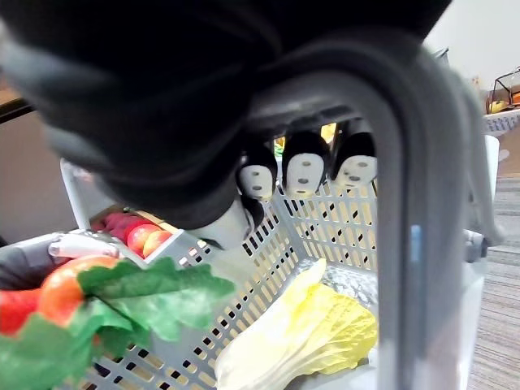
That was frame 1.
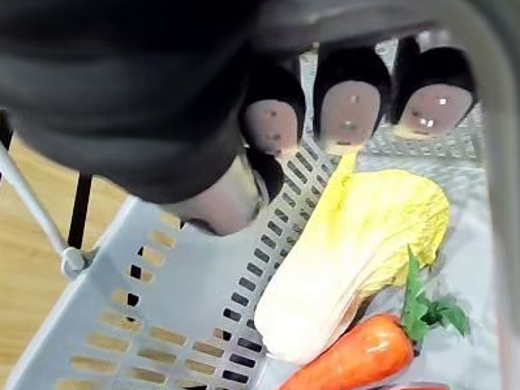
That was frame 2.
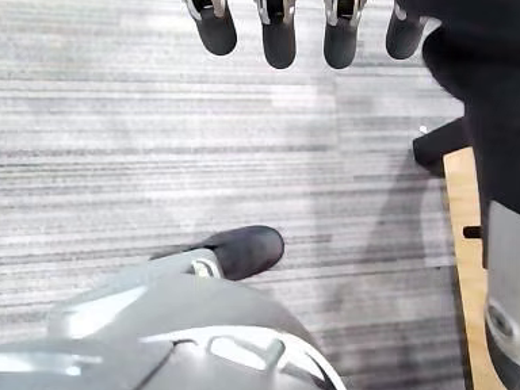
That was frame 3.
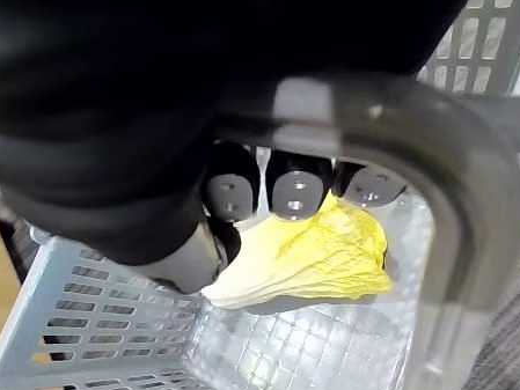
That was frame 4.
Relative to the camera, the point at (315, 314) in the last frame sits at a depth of 33.9 cm.
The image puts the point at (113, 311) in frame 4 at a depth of 33.5 cm.
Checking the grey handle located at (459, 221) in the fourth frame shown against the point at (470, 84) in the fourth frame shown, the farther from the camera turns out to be the point at (470, 84) in the fourth frame shown.
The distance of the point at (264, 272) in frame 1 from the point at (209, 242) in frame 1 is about 26.5 cm.
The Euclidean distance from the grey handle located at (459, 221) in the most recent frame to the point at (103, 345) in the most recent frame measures 35.4 cm.
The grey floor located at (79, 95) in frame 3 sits 60.9 cm from the camera.
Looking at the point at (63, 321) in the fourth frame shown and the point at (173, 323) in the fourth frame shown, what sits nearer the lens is the point at (63, 321) in the fourth frame shown.
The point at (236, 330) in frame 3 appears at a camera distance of 18.5 cm.
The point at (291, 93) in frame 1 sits 6.0 cm from the camera.
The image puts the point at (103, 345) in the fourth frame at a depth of 32.4 cm.
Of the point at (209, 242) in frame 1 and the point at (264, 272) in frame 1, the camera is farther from the point at (264, 272) in frame 1.
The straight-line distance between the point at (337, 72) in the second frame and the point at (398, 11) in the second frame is 2.7 cm.
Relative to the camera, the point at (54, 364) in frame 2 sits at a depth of 23.6 cm.
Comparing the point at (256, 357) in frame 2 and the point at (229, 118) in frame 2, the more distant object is the point at (256, 357) in frame 2.
